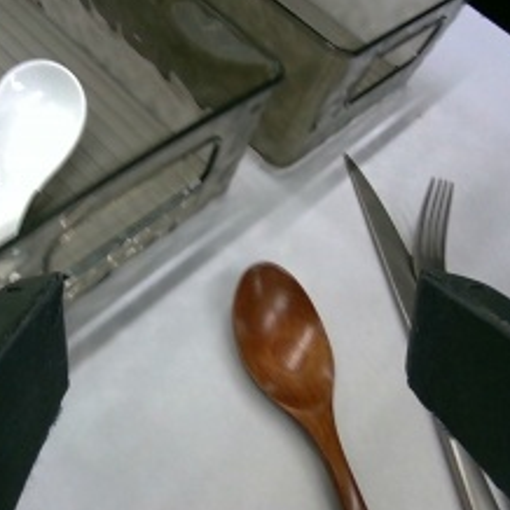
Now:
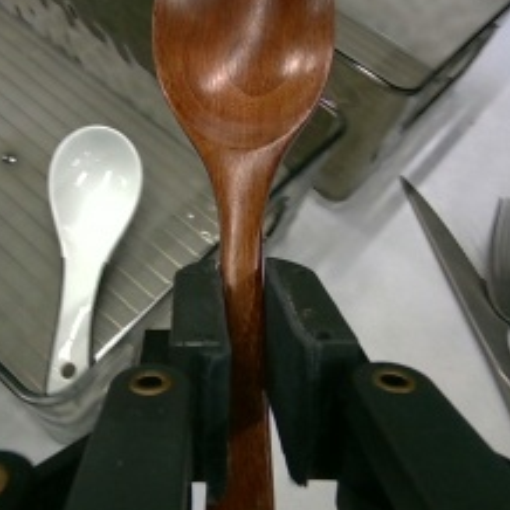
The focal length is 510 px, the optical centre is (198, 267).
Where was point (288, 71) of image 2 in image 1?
out of view
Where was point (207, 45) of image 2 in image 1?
out of view
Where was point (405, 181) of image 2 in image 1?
[349, 158]
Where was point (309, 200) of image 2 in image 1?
[250, 161]
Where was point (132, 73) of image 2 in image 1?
[92, 23]
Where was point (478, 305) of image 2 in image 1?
[402, 277]
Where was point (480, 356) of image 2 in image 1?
[399, 325]
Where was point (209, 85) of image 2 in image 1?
out of view
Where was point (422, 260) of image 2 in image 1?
[354, 232]
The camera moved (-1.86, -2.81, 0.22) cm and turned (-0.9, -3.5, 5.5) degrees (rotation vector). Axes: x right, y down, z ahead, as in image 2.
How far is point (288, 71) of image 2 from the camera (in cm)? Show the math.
In image 1: out of view, so can't triangulate
Depth by eye ~ 9.2 cm
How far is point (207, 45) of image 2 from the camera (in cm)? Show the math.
In image 1: out of view, so can't triangulate
Depth by eye ~ 9.4 cm
